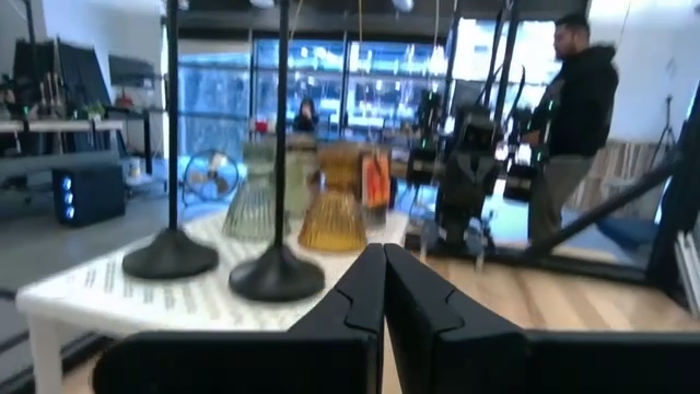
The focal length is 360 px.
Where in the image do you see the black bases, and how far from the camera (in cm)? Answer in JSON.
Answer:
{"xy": [170, 254], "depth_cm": 27.7}

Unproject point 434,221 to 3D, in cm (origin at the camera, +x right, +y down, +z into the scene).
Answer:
(18.5, 4.8, 80.0)

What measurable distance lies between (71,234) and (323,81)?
2.645 metres

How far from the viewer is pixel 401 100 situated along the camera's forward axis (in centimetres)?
364.6

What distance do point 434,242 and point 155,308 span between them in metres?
0.611

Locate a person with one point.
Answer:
(574, 120)

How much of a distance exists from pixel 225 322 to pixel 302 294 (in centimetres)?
5.6

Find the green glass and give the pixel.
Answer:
(254, 208)

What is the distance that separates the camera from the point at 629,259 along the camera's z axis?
0.738 meters

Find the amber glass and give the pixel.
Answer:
[333,219]

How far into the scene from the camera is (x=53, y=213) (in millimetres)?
3306

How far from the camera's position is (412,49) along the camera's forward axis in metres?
3.576

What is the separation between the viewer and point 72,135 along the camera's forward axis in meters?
3.287

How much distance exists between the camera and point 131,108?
3997mm

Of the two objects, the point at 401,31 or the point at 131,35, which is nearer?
the point at 401,31

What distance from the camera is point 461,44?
10.306 ft

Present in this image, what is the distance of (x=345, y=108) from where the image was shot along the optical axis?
3.738 m

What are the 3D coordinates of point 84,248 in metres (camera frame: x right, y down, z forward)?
(-2.002, 0.362, 2.621)

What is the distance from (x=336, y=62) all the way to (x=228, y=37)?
5.181ft

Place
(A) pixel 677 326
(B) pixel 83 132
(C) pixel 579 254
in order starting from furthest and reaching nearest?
(B) pixel 83 132
(C) pixel 579 254
(A) pixel 677 326

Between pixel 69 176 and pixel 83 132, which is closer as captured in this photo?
pixel 69 176
